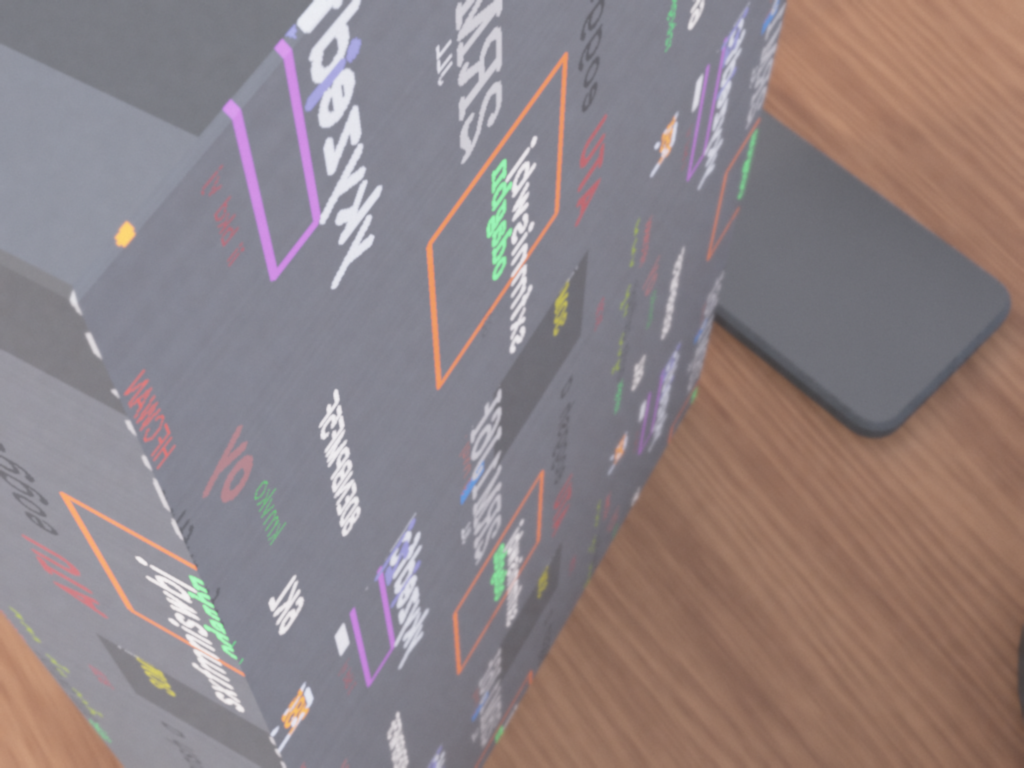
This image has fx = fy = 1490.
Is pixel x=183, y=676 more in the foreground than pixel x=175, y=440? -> No.
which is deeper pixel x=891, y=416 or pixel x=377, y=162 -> pixel x=891, y=416
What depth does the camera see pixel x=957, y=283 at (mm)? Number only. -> 460
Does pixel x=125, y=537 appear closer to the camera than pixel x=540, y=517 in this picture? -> Yes.
